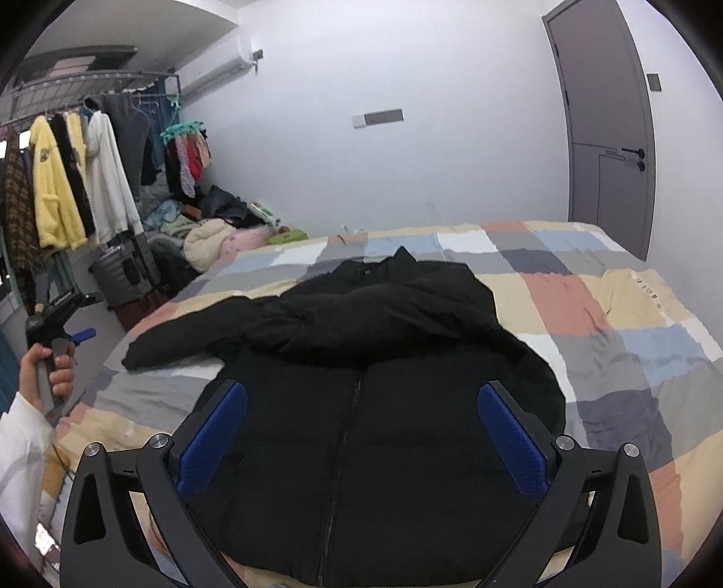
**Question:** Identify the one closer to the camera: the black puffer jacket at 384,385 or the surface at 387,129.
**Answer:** the black puffer jacket at 384,385

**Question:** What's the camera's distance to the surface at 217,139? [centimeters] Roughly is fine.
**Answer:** 176cm

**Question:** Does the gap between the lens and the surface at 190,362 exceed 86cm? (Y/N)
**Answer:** N

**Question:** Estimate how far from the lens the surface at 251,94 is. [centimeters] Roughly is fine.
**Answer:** 155cm

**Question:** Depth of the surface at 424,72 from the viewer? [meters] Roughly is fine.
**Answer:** 1.34m

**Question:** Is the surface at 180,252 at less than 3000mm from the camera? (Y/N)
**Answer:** Y

